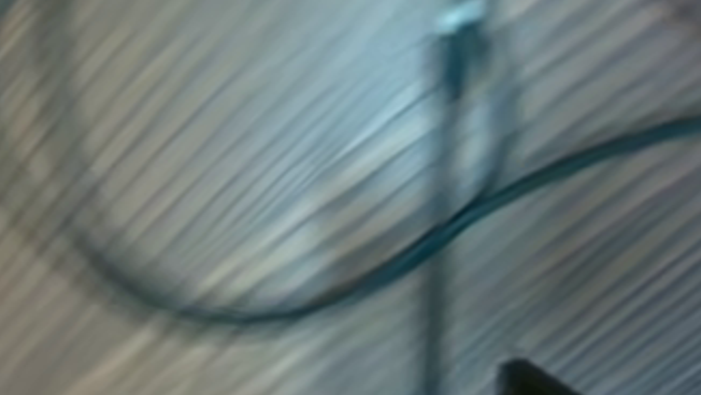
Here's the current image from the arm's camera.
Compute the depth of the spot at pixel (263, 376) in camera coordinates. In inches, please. About 10.1 in
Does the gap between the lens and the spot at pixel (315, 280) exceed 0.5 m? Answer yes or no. No
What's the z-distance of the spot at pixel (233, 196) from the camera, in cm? About 25.4 cm
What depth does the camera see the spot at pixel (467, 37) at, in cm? About 23.6 cm
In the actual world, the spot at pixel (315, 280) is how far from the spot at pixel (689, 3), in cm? About 14.8 cm
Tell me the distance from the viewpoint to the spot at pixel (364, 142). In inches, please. About 9.6 in
